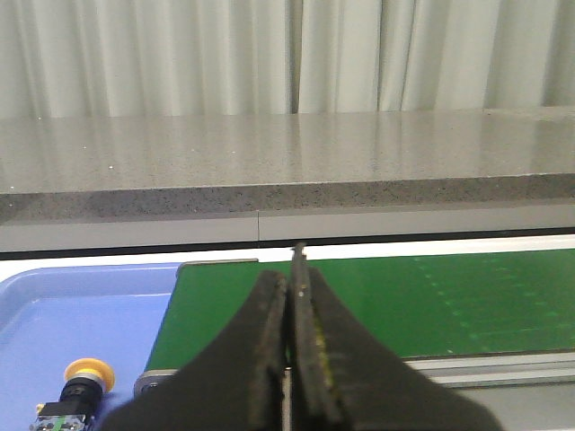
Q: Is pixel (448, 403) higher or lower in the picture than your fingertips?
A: lower
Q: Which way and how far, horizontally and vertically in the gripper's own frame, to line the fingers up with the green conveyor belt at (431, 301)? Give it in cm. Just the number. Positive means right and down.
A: 12.4, 14.0
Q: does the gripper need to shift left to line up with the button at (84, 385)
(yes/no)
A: yes
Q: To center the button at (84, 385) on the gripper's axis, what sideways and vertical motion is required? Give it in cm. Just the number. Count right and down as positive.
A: -14.9, 17.6
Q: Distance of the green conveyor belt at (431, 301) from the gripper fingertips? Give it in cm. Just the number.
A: 28.9
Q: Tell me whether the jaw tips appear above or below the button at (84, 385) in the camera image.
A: above
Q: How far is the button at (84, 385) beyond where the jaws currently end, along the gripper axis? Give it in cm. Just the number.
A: 16.8
